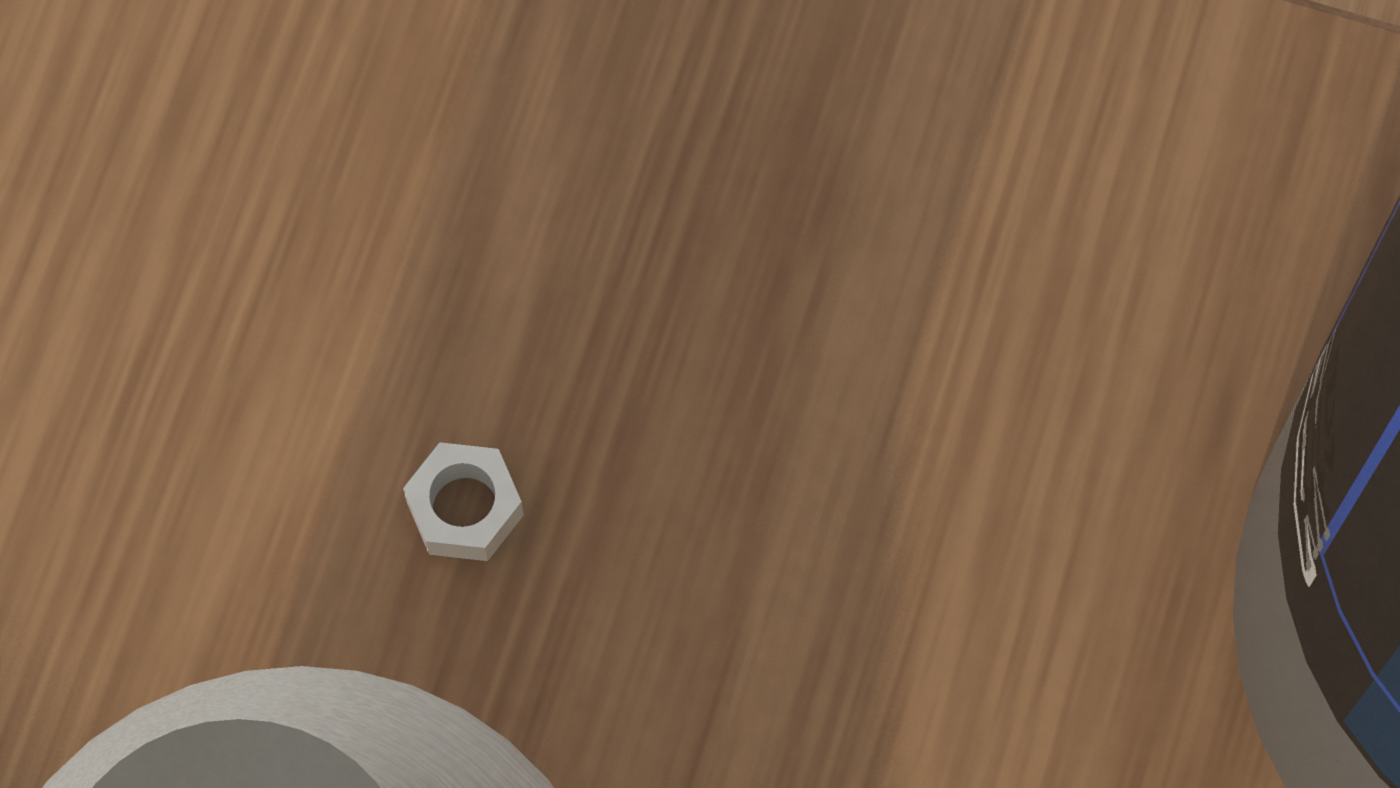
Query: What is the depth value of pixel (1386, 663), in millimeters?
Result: About 413mm from the camera.
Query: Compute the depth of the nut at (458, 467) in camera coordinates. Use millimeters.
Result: Approximately 488mm.
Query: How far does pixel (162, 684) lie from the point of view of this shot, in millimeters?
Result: Pixel (162, 684) sits about 485mm away.
